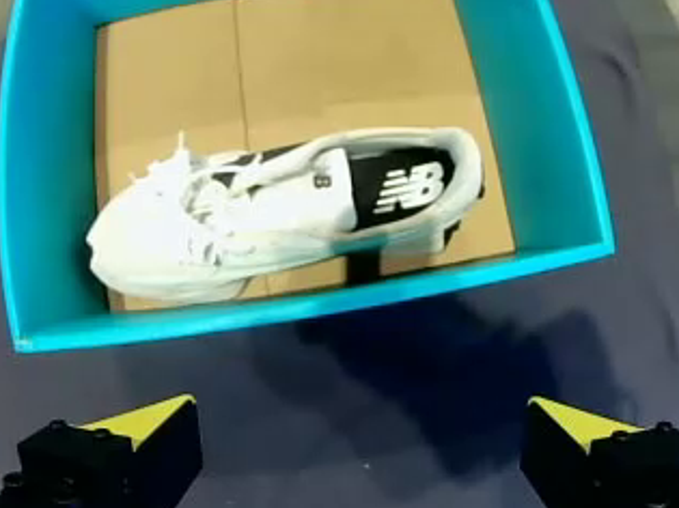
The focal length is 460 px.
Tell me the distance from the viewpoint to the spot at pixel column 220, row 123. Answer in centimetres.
36.9 cm

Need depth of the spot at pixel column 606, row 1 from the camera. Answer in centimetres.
39.6 cm

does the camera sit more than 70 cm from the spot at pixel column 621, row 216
nope

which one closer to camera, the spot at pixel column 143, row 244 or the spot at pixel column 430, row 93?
the spot at pixel column 143, row 244

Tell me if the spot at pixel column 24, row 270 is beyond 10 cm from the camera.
yep

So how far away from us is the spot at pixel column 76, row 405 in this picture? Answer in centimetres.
35.2 cm

